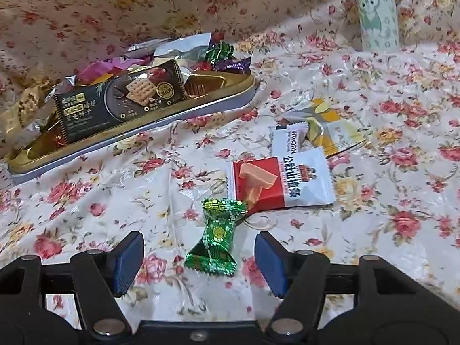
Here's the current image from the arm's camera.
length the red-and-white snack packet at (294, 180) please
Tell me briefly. Best guess, 79 mm.
